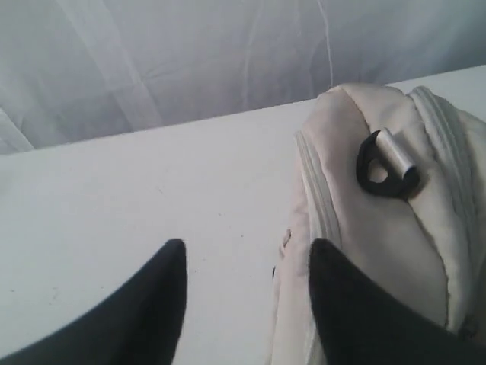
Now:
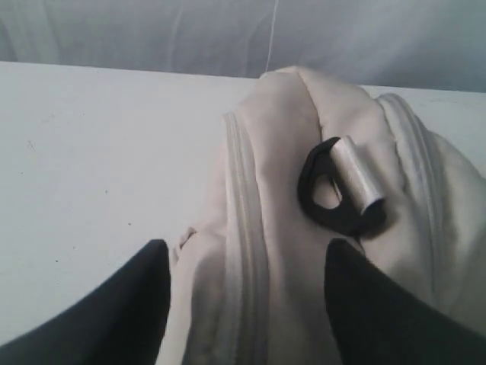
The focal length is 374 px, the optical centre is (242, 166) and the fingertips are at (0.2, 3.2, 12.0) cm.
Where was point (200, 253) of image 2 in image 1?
[292, 225]
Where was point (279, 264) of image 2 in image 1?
[346, 221]
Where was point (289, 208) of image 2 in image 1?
[350, 187]
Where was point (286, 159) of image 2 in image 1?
[343, 154]
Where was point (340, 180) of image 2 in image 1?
[385, 160]
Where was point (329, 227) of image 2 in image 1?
[381, 195]
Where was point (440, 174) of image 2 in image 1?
[463, 139]
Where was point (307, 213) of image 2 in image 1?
[365, 189]
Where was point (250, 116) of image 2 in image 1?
[313, 129]
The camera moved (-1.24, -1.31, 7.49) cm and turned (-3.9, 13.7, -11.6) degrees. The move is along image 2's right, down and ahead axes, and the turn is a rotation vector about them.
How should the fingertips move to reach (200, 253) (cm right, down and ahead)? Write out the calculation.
Match in image 1: (292, 225)
Lens distortion: small
With the camera's turn undone = (292, 225) rotated by (3.9, -13.7, 11.6) degrees = (192, 199)
Shift in y = 199 - 253 = -54 px
Pixels from centre = 199 - 166 = 33 px
Depth = (focal length * move down - pixels from centre * move ahead) / shift = (374 * (-1.31) - 33 * 7.49) / (-54) = (-489.94 - 247.17) / (-54) = -737.11 / (-54) = 13.7 cm
Right of the camera = (x - centre x) * depth / focal length = (200 - 242) * 13.7 / 374 = -1.5 cm
Down from the camera = (y - centre y) * depth / focal length = (253 - 166) * 13.7 / 374 = 3.2 cm
From the fingertips = (right, down, depth) - fingertips = (-1.5, 3.2, 13.7) - (0.2, 3.2, 12.0) = (-1.7, 0.0, 1.7) cm
Between the fingers? no
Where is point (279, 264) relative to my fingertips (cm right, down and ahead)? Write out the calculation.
Match in image 1: (346, 221)
Lens distortion: small
With the camera's turn undone = (346, 221) rotated by (3.9, -13.7, 11.6) degrees = (244, 204)
Shift in y = 204 - 264 = -60 px
Pixels from centre = 204 - 166 = 38 px
Depth = (focal length * move down - pixels from centre * move ahead) / shift = (374 * (-1.31) - 38 * 7.49) / (-60) = (-489.94 - 284.62) / (-60) = -774.56 / (-60) = 12.9 cm
Right of the camera = (x - centre x) * depth / focal length = (279 - 242) * 12.9 / 374 = 1.3 cm
Down from the camera = (y - centre y) * depth / focal length = (264 - 166) * 12.9 / 374 = 3.4 cm
From the fingertips = (right, down, depth) - fingertips = (1.3, 3.4, 12.9) - (0.2, 3.2, 12.0) = (1.1, 0.2, 0.9) cm
Between the fingers? maybe
